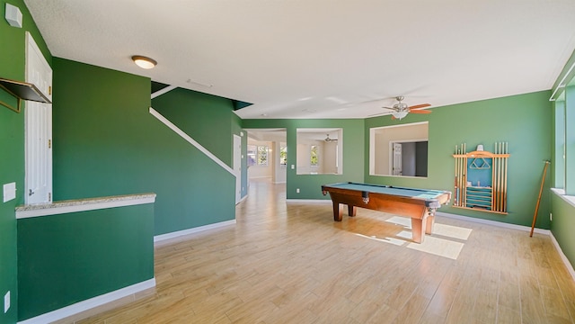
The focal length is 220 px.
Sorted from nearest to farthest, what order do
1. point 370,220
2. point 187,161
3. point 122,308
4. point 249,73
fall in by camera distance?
point 122,308 → point 249,73 → point 187,161 → point 370,220

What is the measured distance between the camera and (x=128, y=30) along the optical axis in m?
2.20

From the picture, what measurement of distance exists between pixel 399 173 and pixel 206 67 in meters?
7.03

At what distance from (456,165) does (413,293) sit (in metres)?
3.91

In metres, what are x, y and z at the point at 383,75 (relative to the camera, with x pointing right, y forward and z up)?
(1.41, 3.27, 1.28)

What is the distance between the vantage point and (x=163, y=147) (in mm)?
3650

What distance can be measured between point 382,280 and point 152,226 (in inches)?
101

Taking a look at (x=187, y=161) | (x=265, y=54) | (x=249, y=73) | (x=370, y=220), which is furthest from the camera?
(x=370, y=220)

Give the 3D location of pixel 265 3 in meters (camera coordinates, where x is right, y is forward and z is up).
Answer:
(-0.18, 1.80, 1.29)

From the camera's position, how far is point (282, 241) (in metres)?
3.60

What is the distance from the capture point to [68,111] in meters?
2.89

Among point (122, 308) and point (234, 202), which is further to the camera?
point (234, 202)

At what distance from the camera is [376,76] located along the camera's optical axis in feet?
10.9

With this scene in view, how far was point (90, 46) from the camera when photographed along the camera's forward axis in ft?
8.27

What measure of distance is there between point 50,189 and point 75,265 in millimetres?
1356

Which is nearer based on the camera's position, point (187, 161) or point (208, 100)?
point (187, 161)

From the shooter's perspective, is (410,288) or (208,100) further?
(208,100)

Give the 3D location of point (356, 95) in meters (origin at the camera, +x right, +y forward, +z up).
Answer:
(1.34, 4.34, 1.29)

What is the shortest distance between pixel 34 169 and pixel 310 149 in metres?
9.99

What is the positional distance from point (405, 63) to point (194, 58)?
272 centimetres

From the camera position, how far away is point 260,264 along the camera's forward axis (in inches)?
112

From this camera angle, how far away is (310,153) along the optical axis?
11.5m

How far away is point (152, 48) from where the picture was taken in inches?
101
